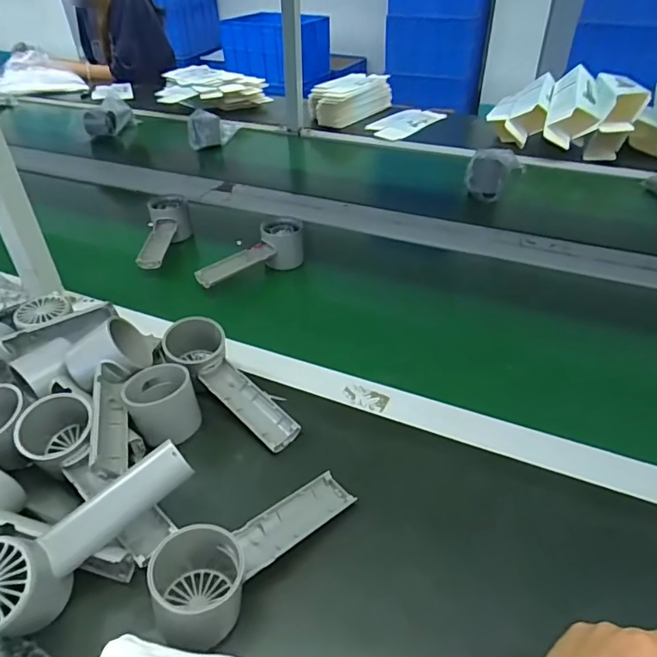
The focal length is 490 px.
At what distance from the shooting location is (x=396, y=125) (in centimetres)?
118.5

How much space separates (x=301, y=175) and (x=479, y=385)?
691 mm

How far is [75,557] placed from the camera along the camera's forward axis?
1.070ft

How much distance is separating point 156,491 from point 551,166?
104.9 cm

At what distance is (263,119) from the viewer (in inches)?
55.06

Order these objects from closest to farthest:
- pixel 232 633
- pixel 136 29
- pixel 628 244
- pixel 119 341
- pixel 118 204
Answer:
pixel 232 633
pixel 119 341
pixel 118 204
pixel 628 244
pixel 136 29

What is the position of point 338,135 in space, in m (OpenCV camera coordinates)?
(0.025, -0.458, 1.175)

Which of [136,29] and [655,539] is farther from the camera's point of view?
[136,29]

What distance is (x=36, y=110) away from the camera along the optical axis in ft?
4.838

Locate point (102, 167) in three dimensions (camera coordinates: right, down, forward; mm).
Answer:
(-396, -282, 866)

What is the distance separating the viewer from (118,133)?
119.9 cm

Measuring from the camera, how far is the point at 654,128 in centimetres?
96.1

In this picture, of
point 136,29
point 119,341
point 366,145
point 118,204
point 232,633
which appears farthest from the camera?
point 136,29

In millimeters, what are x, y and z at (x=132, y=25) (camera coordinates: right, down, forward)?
(-663, -1025, 1673)

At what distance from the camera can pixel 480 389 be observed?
1.062 m

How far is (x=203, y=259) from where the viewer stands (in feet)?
2.541

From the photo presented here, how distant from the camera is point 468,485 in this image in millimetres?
419

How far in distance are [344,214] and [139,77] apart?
4.562ft

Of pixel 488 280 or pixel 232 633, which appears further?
pixel 488 280

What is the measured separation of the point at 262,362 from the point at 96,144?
949mm

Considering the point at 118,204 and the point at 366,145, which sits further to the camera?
the point at 366,145

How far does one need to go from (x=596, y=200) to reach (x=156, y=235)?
35.48 inches

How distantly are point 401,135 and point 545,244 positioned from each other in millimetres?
549
